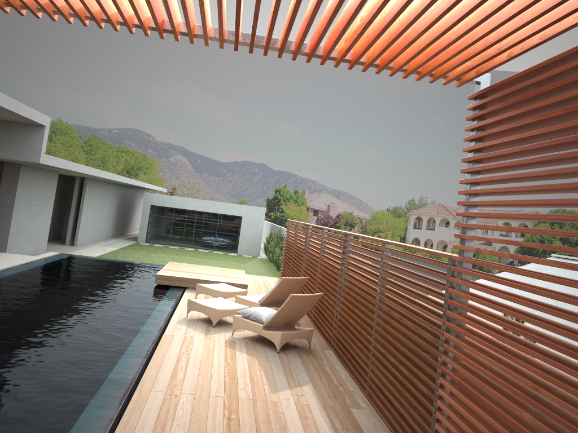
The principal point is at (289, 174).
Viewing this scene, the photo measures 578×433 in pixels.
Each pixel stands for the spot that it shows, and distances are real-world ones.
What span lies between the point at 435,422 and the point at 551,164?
2.19m

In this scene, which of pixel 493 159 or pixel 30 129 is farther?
pixel 30 129

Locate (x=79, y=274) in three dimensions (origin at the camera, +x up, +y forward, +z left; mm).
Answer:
(-2198, 10933, 4596)

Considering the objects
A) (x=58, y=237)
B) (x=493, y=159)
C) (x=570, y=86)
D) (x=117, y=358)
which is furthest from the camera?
(x=58, y=237)

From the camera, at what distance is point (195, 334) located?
23.6 ft

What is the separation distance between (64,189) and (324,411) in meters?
21.4

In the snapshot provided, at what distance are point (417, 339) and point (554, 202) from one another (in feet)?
6.76

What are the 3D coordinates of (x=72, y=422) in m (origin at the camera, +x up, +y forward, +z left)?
(-2.02, 4.06, 1.76)

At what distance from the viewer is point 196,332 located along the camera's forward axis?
7333 millimetres

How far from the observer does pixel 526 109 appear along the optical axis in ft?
10.4

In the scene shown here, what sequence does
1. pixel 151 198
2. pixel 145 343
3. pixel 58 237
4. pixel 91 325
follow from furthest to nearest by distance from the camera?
pixel 151 198, pixel 58 237, pixel 91 325, pixel 145 343

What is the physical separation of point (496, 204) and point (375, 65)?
4.49 ft

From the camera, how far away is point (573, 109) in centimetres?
273

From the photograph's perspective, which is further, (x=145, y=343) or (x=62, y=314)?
(x=62, y=314)

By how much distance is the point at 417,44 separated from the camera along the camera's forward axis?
11.1 ft

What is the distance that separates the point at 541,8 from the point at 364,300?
4.31m

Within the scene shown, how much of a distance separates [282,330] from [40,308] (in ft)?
12.1

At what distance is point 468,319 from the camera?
358 cm

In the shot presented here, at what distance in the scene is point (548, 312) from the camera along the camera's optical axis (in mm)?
2697

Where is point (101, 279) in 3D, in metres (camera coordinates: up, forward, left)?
(-2.25, 10.64, 4.00)

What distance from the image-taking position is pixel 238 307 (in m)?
8.15

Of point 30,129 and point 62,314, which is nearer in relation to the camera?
point 62,314

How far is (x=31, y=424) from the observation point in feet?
12.9
